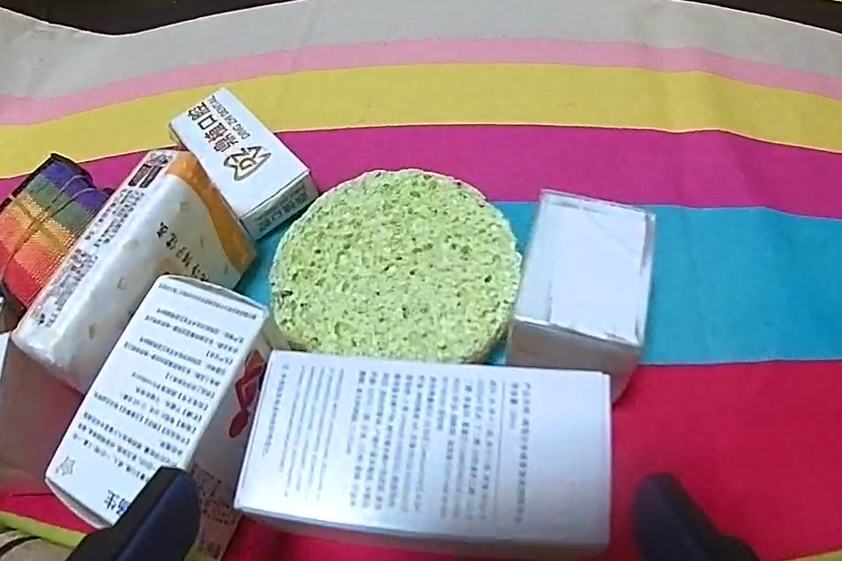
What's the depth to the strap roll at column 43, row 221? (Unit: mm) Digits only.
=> 174
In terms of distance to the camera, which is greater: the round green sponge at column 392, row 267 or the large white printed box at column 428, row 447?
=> round green sponge
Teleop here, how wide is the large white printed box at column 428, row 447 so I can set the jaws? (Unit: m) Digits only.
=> 0.041
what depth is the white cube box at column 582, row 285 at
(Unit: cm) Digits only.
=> 13.1
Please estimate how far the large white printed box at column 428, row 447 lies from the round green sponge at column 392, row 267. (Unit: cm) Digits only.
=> 6.8
